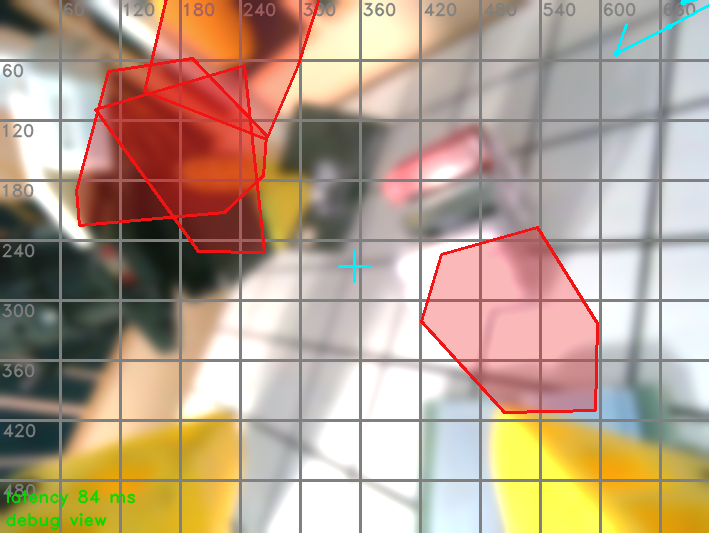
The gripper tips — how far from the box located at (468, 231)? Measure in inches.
Approximately 9.6 inches
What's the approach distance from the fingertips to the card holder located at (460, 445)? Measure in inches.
Approximately 5.7 inches
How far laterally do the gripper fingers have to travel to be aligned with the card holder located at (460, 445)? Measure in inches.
Right: 2.7 inches
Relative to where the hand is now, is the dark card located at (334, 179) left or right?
Left
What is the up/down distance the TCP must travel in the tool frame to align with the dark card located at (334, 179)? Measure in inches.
Up: 0.4 inches
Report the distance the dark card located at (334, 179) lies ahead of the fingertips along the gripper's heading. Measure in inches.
Approximately 6.6 inches
